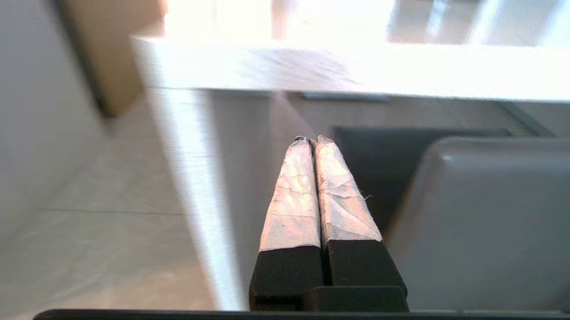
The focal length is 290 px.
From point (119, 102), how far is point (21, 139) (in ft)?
2.705

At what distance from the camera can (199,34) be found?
0.722 ft

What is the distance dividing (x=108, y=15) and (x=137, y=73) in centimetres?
43.1

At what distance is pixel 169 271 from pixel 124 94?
1453 millimetres

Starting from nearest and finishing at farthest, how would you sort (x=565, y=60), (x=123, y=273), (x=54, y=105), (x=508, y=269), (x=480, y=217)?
1. (x=565, y=60)
2. (x=480, y=217)
3. (x=508, y=269)
4. (x=123, y=273)
5. (x=54, y=105)

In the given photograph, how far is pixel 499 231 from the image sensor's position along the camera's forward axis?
0.272m

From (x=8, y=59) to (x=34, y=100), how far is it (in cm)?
17.2

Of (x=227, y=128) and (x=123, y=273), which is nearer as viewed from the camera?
(x=227, y=128)

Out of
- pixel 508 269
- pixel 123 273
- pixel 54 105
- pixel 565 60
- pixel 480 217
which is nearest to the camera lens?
pixel 565 60

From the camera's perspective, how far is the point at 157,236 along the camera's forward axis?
1.140 m

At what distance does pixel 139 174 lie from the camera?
144.7 centimetres

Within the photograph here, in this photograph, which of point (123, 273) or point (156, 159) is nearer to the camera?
point (123, 273)

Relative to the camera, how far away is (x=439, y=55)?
21.7 centimetres

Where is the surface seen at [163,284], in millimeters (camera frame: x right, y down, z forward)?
(-415, 418, 976)

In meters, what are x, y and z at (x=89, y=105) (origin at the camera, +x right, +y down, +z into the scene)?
(-1.049, -0.306, 1.533)

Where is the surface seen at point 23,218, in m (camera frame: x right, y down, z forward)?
(-1.081, 0.232, 1.177)

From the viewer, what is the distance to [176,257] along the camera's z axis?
1066 millimetres

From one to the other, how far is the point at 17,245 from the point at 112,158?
570 millimetres

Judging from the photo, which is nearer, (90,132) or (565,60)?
(565,60)

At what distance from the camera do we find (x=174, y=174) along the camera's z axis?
1.441 metres

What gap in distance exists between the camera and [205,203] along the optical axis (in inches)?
12.51

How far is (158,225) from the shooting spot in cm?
118.5

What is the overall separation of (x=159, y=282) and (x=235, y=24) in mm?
986
